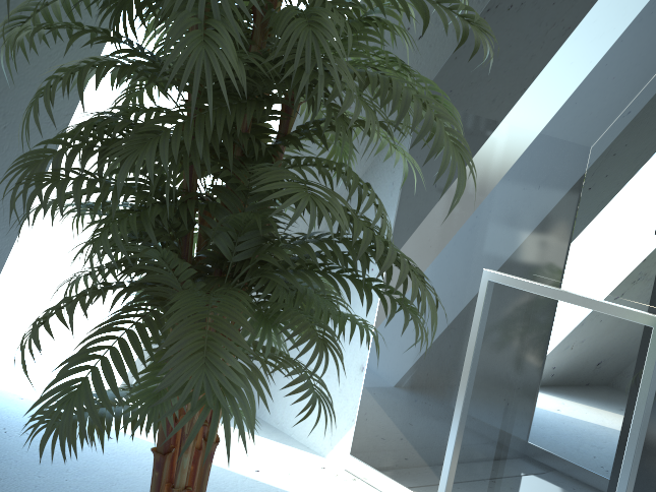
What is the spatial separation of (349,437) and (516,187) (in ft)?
3.74

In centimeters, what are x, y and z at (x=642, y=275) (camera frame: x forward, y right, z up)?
(237, 84, -8)

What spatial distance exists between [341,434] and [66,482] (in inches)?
39.8

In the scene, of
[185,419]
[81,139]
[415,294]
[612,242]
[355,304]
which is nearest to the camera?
[185,419]

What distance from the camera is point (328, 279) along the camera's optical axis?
5.36ft

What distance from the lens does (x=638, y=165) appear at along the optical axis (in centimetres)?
242

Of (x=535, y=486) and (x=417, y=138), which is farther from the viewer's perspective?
(x=535, y=486)

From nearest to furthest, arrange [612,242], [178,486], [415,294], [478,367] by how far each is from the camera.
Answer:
[415,294] < [178,486] < [612,242] < [478,367]

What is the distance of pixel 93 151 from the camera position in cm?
158

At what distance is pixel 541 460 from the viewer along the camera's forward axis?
2.58m

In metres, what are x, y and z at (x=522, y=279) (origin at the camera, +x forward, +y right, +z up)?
(2.54, 0.55, -0.09)

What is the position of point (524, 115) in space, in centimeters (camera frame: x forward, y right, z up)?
(276, 61, 40)

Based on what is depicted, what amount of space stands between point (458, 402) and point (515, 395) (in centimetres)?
17

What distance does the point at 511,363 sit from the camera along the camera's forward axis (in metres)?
2.71

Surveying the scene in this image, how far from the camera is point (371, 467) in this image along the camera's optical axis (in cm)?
316

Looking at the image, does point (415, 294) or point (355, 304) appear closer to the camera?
point (415, 294)

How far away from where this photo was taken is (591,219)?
8.28 feet

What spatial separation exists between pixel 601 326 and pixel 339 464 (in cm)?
126

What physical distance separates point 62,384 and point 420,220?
1.74m

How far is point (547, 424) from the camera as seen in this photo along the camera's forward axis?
257 centimetres

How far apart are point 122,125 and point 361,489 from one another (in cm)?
192

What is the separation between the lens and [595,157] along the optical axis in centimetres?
253
